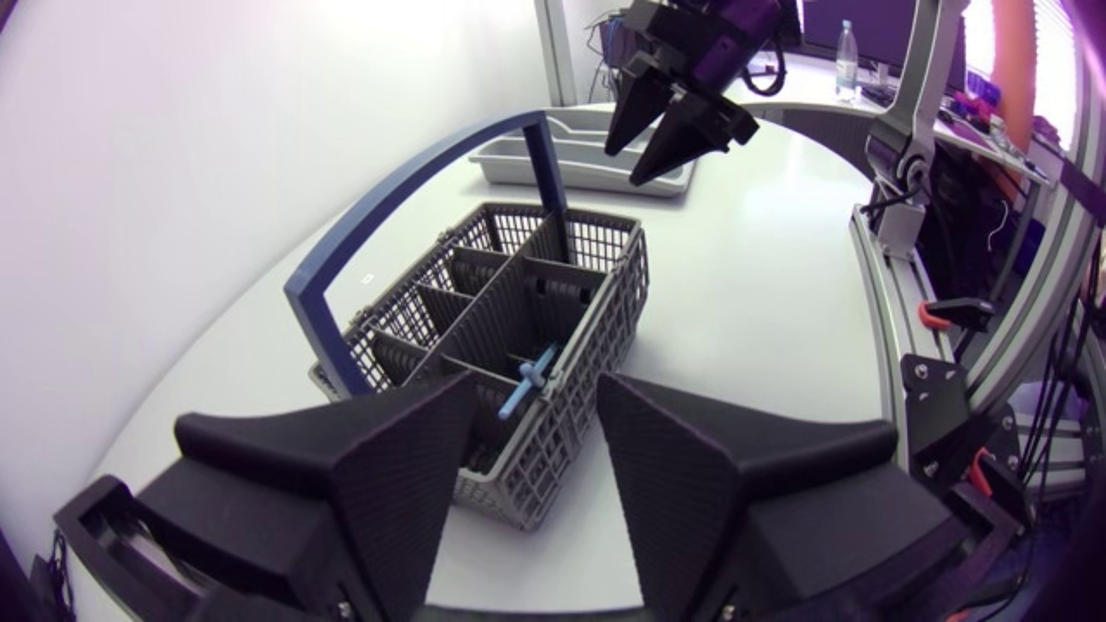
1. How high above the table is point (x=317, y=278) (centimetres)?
Its height is 20.6 cm.
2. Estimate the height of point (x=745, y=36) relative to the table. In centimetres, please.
Its height is 25.0 cm.
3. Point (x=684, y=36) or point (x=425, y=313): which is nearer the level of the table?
It's point (x=425, y=313).
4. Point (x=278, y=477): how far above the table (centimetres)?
It's 23.7 cm up.
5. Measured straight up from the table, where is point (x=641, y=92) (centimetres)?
Its height is 19.4 cm.
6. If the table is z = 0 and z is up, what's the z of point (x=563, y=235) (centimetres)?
Its height is 9.7 cm.
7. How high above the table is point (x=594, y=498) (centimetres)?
It's 0.0 cm up.
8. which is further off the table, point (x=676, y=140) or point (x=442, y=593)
It's point (x=676, y=140).
